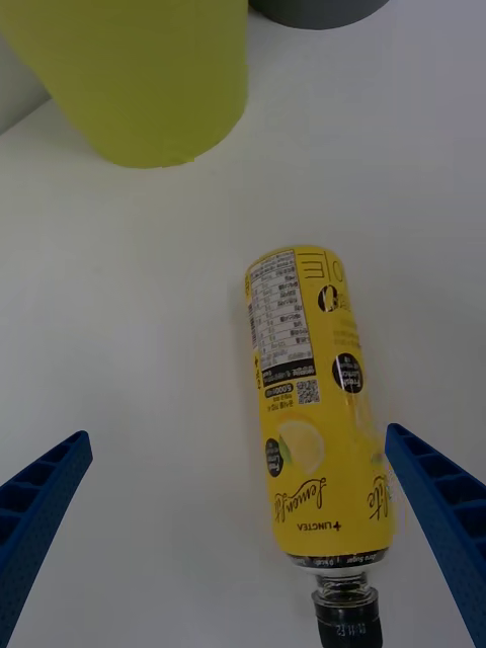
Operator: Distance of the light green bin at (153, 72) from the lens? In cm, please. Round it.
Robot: 25
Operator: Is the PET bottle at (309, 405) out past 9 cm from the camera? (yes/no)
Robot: Yes
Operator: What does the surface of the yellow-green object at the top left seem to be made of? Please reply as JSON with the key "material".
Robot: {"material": "plastic"}
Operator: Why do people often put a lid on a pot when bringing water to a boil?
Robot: A lid traps heat and steam, so the water boils faster and uses less energy.
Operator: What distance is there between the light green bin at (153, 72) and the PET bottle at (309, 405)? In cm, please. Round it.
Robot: 22
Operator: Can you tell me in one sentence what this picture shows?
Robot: A yellow-labelled bottle with a black cap lies on a white surface between two blue gripper fingers, with a yellow-green container and a dark gray object behind it.
